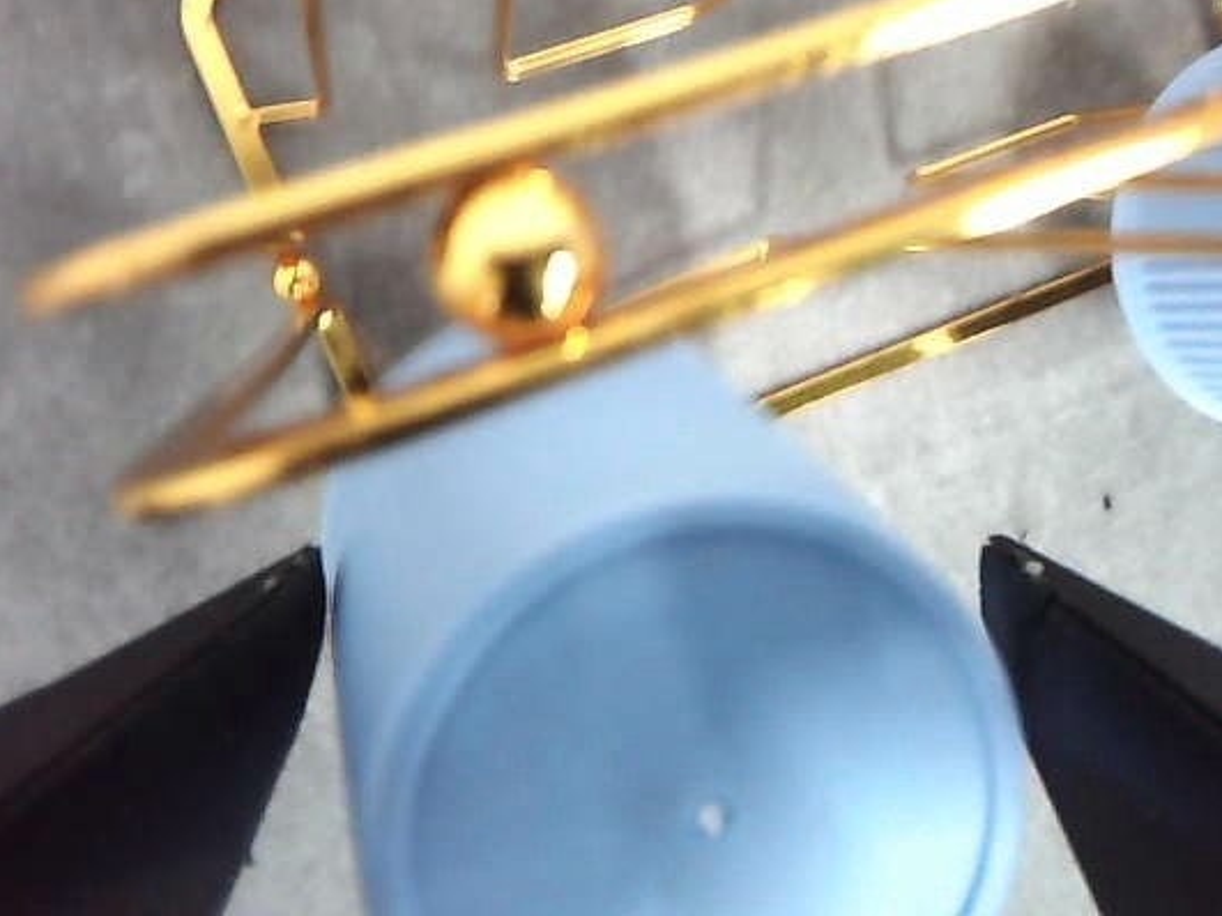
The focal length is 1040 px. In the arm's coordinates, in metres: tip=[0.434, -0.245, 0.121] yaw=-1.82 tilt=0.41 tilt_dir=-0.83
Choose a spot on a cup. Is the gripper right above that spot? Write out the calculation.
Cup: pixel (663, 710)
Going straight down, the gripper lands at: (656, 576)
Gap right in the image ≈ -0.008 m
Gap up in the image ≈ -0.004 m
Image right, in the arm's axes = (cos(yaw), sin(yaw)) = (cos(-1.82), sin(-1.82)) = (-0.247, -0.969)
Image up, in the arm's axes = (-sin(yaw), cos(yaw)) = (0.969, -0.247)
Move = gap right × image right + gap up × image up = -0.008 × (-0.247, -0.969) + (-0.004) × (0.969, -0.247) = (-0.002, 0.009) m
New position = tip + move = (0.434, -0.245) + (-0.002, 0.009) = (0.432, -0.236) m
Length of the move = √((-0.002)² + 0.009²) = 0.009 m
Lined up (within 0.02 m)? 0.009 < 0.02, so yes
